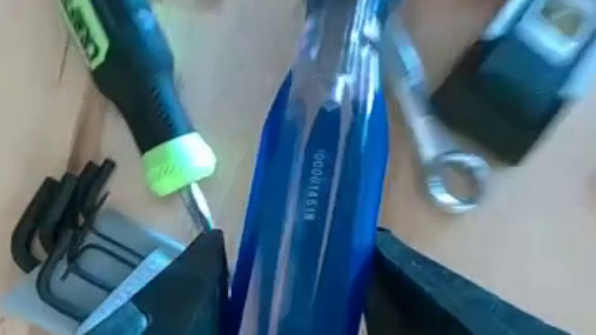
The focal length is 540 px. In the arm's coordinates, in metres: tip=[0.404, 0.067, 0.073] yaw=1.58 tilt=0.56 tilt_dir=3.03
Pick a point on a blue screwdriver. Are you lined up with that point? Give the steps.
Blue screwdriver: pixel (308, 242)
Where the gripper would land: (300, 253)
Offset right in the picture ~ -0.002 m
Offset up in the picture ~ 0.002 m
Picture right, in the arm's axes = (cos(yaw), sin(yaw)) = (cos(1.58), sin(1.58)) = (-0.009, 1.000)
Picture up, in the arm's axes = (-sin(yaw), cos(yaw)) = (-1.000, -0.009)
Move = offset right * picture right + offset up * picture up = -0.002 * (-0.009, 1.000) + 0.002 * (-1.000, -0.009) = (-0.002, -0.002) m
Goal = tip + move = (0.404, 0.067) + (-0.002, -0.002) = (0.402, 0.065) m
Distance to move = sqrt((-0.002)**2 + (-0.002)**2) = 0.003 m
Lined up (within 0.02 m)? 0.003 < 0.02, so yes
